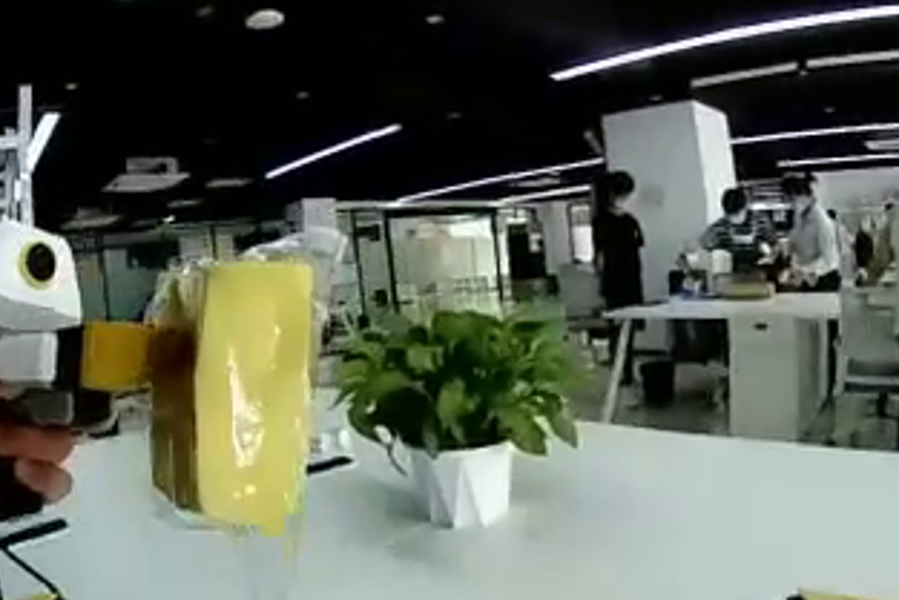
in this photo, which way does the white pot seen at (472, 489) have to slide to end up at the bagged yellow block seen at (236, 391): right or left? left
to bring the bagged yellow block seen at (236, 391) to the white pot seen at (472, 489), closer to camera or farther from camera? farther
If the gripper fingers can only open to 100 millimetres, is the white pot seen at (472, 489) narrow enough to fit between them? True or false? false
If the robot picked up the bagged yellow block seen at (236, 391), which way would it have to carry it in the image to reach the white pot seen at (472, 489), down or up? down
